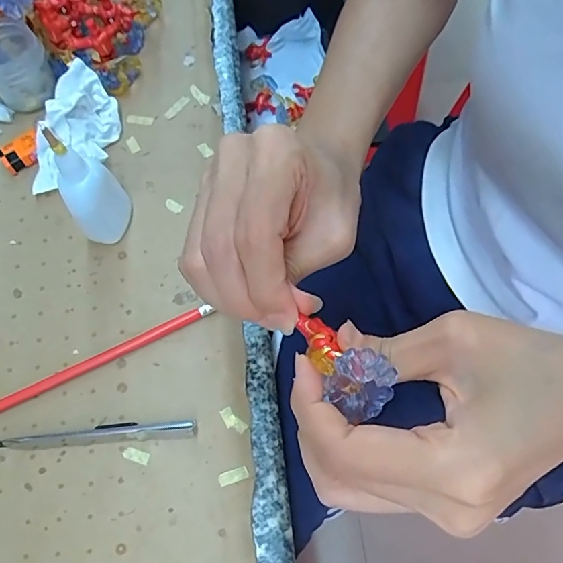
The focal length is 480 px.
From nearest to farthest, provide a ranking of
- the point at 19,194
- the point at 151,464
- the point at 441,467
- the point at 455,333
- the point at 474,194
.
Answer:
the point at 441,467 → the point at 455,333 → the point at 151,464 → the point at 474,194 → the point at 19,194

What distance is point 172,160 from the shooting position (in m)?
0.39

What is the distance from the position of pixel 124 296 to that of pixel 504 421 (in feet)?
0.87

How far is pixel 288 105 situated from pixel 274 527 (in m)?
0.59

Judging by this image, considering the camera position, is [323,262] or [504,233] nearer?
[323,262]

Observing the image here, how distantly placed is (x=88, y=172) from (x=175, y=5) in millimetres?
233

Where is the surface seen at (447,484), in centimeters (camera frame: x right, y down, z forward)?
(5.2, 6.4, 14.9)

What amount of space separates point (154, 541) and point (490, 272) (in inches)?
11.50

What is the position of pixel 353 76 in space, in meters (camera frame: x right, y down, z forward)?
(0.042, -0.120, 0.304)

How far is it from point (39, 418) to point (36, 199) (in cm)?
17.3

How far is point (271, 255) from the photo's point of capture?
0.18 metres

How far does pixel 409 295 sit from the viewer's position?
17.07 inches

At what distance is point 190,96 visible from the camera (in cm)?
41.8

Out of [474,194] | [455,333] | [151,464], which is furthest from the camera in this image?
[474,194]

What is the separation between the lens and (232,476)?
11.56 inches

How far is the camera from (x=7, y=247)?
0.36m

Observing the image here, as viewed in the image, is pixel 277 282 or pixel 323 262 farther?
pixel 323 262

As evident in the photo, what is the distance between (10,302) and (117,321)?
0.273 feet

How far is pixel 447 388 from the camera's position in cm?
18.0

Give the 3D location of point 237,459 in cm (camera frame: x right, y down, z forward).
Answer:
(-2.8, 11.5, 29.8)

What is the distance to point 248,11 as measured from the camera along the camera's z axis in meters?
0.73

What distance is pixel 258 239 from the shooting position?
182mm
